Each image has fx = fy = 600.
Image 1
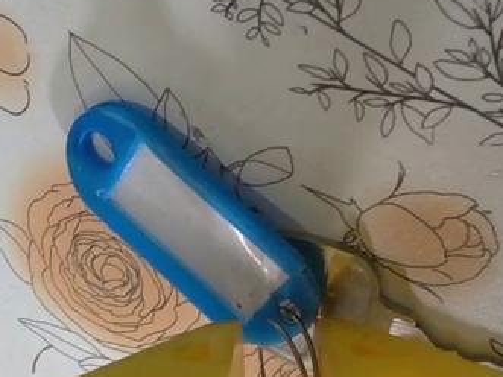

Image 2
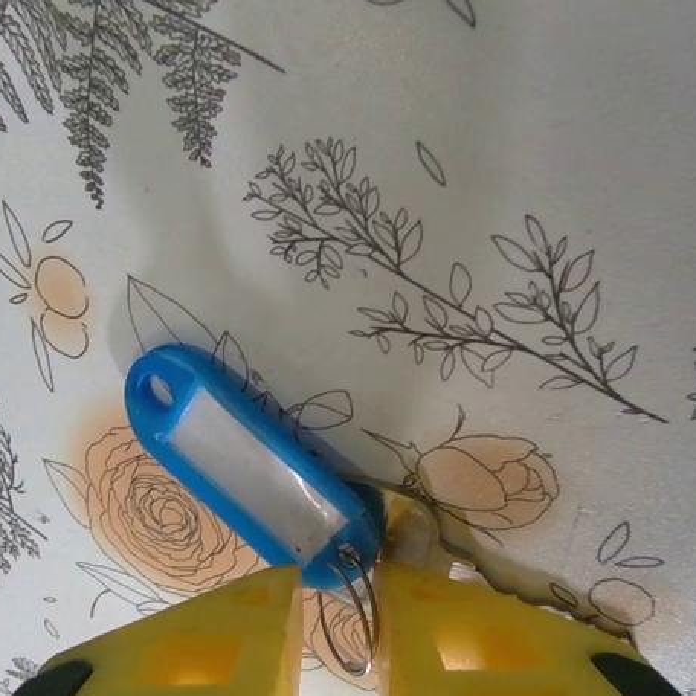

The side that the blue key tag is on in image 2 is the left.
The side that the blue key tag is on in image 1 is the left.
